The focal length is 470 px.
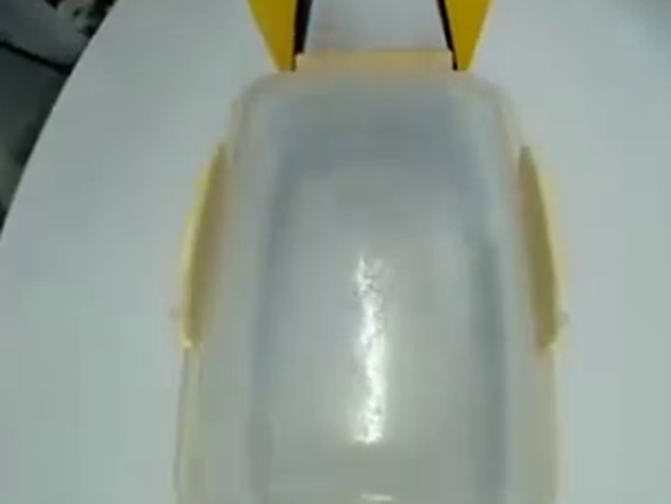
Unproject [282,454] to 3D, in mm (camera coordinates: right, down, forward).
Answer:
(-21, 76, 164)

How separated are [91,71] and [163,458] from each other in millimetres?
306

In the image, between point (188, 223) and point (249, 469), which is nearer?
point (249, 469)

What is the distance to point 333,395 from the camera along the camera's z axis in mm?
174

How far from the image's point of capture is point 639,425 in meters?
0.173

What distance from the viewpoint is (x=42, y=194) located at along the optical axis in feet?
0.880

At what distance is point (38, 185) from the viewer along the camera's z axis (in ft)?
0.895

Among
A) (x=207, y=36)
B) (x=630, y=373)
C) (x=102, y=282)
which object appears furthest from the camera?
(x=207, y=36)

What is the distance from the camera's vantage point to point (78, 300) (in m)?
0.228

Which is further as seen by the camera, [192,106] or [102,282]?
[192,106]

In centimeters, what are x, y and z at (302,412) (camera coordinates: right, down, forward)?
(-1.3, 6.1, 17.1)

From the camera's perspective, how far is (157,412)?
0.196 metres

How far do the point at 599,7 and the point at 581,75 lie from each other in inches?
4.78

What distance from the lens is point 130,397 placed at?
20.0cm

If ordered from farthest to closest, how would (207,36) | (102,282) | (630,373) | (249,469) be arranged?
(207,36)
(102,282)
(630,373)
(249,469)

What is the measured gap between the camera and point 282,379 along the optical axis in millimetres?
180

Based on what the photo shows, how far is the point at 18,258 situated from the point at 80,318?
0.250 ft

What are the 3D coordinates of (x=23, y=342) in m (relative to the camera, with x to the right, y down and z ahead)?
(-0.179, 0.041, 0.220)

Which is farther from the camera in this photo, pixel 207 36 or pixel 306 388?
pixel 207 36

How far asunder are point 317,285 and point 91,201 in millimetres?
160

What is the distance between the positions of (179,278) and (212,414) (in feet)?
0.249

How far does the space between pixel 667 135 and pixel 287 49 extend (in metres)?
0.248

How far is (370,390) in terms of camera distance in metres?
0.172
